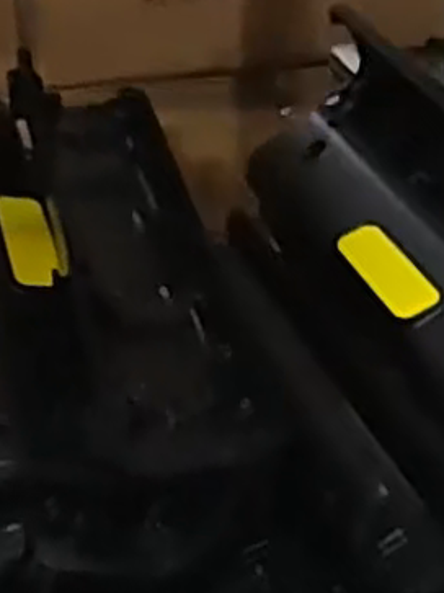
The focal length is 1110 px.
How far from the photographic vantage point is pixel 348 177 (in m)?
0.532

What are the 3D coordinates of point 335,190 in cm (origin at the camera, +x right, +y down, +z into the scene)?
(5.4, -5.0, 52.8)

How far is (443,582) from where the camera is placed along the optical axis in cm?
38.9

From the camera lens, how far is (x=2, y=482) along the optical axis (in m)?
0.363

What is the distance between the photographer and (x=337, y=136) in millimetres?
567

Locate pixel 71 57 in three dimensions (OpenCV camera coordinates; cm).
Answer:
(-14.8, -23.4, 108.5)

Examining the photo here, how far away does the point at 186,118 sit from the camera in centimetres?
112.1

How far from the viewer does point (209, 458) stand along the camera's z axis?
37.0cm

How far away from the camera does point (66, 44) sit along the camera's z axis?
107.6 centimetres

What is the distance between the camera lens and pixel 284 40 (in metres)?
1.091

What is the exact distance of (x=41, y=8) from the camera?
41.02 inches

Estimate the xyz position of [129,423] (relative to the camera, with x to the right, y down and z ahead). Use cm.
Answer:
(-3.1, 4.2, 36.7)
